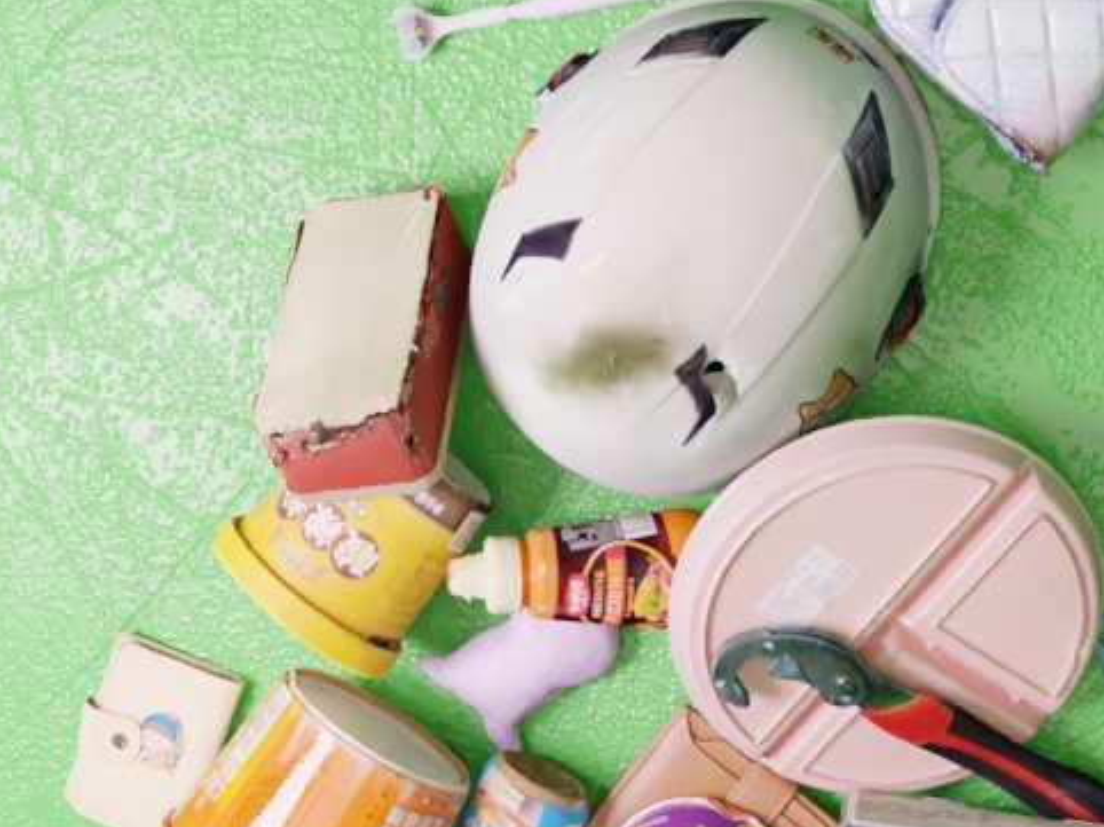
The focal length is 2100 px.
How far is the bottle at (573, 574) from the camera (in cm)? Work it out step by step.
Endpoints: (449, 567), (674, 567)
Real span ≈ 12.0 cm
Apparent span = 674 - 449 = 225 px
Depth = focal length · real span / apparent span = 2100 · 12.0 / 225 = 112.0 cm
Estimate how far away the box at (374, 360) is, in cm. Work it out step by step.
Endpoints: (386, 192), (342, 493)
Real span ≈ 15.6 cm
Apparent span = √((386 - 342)² + (493 - 192)²) = 304 px
Depth = focal length · real span / apparent span = 2100 · 15.6 / 304 = 107.8 cm
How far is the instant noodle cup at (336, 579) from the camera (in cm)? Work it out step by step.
Endpoints: (455, 457), (327, 659)
Real span ≈ 12.9 cm
Apparent span = √((455 - 327)² + (659 - 457)²) = 239 px
Depth = focal length · real span / apparent span = 2100 · 12.9 / 239 = 113.3 cm
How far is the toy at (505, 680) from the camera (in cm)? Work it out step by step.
Endpoints: (489, 739), (615, 626)
Real span ≈ 9.4 cm
Apparent span = √((615 - 489)² + (739 - 626)²) = 169 px
Depth = focal length · real span / apparent span = 2100 · 9.4 / 169 = 116.8 cm
